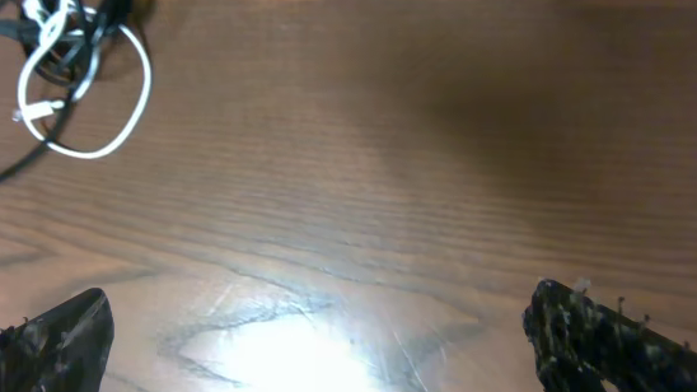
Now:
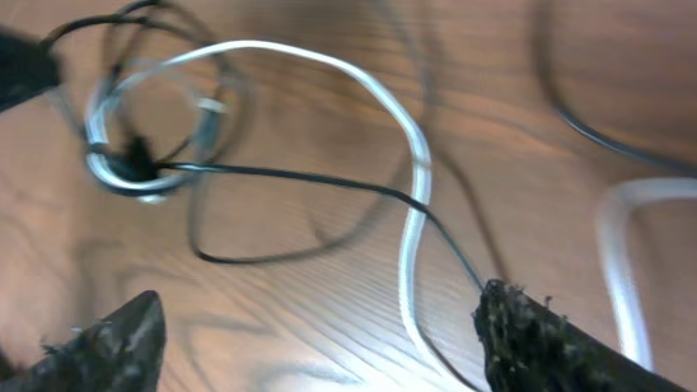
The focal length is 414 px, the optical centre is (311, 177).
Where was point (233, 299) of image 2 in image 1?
out of view
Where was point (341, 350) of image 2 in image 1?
[129, 245]
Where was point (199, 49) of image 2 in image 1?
out of view
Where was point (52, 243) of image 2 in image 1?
out of view
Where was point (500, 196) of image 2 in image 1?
[259, 49]
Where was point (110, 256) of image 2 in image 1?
out of view
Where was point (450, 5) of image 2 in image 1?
out of view
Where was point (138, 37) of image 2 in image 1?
out of view
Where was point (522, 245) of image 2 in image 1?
[283, 91]
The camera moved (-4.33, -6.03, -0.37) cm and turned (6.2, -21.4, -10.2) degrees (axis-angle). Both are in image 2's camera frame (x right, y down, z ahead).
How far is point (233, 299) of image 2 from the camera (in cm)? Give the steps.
Same point in image 1: out of view, so can't triangulate
Depth by eye ~ 35.0 cm
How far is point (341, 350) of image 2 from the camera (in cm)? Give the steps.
Same point in image 1: (129, 245)
Lens distortion: small
Without the rotation = (129, 245) rotated by (-6.2, 21.4, 10.2) degrees = (280, 266)
Shift in y = 266 - 350 = -84 px
Pixels from centre = 266 - 177 = 89 px
Depth = (focal length * move down - pixels from centre * move ahead) / shift = (414 * (-6.03) - 89 * (-0.37)) / (-84) = (-2496.42 - (-32.93)) / (-84) = -2463.49 / (-84) = 29.3 cm
